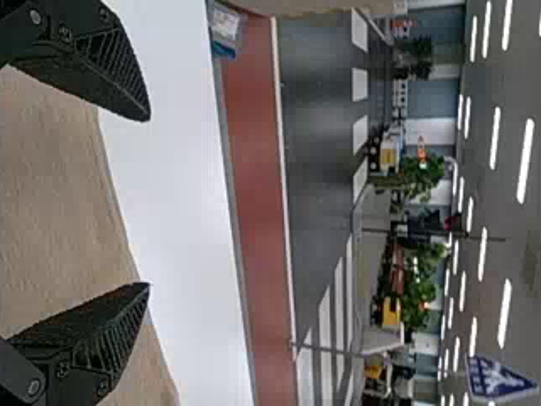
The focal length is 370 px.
<question>Where along the depth axis is the spot at column 494, row 256, counting from the camera in cm? Round it. Answer in JSON.</question>
<answer>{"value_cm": 705}</answer>
<question>Where along the depth axis is the spot at column 323, row 90, counting from the camera in cm? Round it. Answer in JSON.</question>
<answer>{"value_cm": 446}</answer>
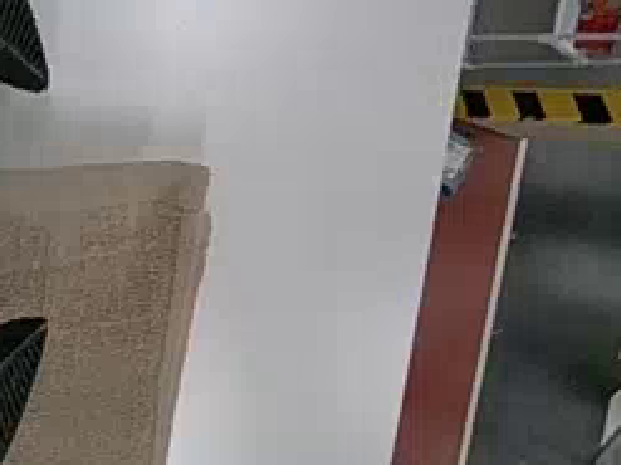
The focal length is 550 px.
<question>Where along the depth axis is the spot at column 16, row 270, counting from the camera in cm? Round it. Answer in JSON.</question>
<answer>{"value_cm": 19}</answer>
<question>Where along the depth axis is the towel at column 106, row 282, counting from the camera in cm? Round it. Answer in JSON.</question>
<answer>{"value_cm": 22}</answer>
